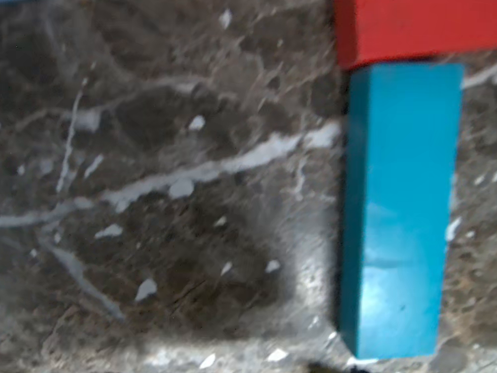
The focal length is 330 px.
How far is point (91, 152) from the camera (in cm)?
10.7
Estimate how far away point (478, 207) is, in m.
0.122
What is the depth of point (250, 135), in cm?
11.0
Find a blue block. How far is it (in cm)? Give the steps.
Position in the image: (405, 97)
Edge pixels: (393, 357), (407, 63)
Apparent span = sqrt((407 - 393)^2 + (357 - 63)^2) = 294 px
Actual span ≈ 8.7 cm
Depth = focal length * actual span / apparent span = 330 * 8.7 / 294 = 9.8 cm
